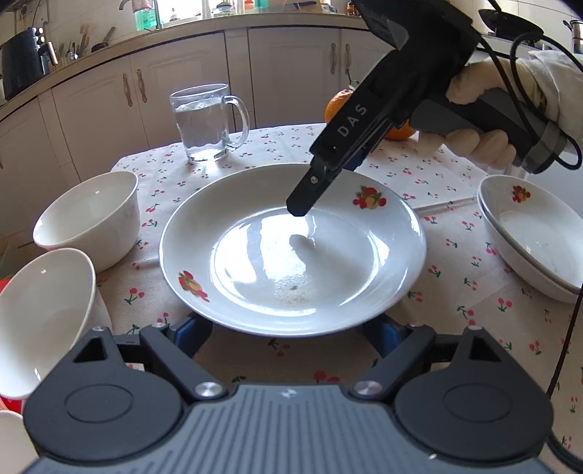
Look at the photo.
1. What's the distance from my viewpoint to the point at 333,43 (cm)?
88.1
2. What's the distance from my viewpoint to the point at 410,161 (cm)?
33.8
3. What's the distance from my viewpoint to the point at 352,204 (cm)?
20.6
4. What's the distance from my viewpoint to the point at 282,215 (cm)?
22.1
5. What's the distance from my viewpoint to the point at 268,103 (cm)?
100.0
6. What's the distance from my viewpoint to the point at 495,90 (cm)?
11.3
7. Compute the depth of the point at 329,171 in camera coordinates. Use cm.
16.1
